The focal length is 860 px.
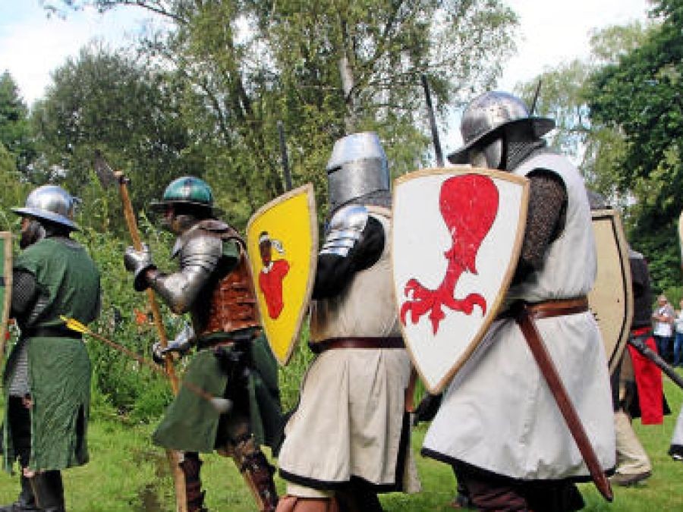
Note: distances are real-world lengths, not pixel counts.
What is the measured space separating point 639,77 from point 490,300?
1983cm

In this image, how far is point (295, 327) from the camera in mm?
3308

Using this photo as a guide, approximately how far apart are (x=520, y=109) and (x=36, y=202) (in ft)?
8.78

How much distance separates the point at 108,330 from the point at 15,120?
4011 cm

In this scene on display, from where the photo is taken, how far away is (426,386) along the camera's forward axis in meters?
2.71

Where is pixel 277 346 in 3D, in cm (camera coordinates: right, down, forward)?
(-26, 36, 345)

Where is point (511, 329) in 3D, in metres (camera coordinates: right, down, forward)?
(0.54, 0.23, 2.75)

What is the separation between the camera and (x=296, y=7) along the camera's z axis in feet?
59.1

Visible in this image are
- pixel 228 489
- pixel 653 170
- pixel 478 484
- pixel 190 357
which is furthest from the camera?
pixel 653 170

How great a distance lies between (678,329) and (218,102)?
11.5m

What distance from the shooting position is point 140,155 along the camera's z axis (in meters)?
26.5

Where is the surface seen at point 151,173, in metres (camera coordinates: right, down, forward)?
(-5.76, -2.51, 25.87)

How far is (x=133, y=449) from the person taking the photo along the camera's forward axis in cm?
689

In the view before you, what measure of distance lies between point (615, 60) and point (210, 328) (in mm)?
28475

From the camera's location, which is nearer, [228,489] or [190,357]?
[228,489]

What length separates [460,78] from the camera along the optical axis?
1884 centimetres

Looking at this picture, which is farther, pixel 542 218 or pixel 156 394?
pixel 156 394

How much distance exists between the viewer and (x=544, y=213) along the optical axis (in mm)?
2685

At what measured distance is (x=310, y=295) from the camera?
10.6 ft

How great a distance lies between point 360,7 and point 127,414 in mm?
11693

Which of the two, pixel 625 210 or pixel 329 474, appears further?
pixel 625 210

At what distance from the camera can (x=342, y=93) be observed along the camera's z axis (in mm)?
18561

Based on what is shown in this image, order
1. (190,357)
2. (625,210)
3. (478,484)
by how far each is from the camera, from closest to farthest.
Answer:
(478,484) → (190,357) → (625,210)
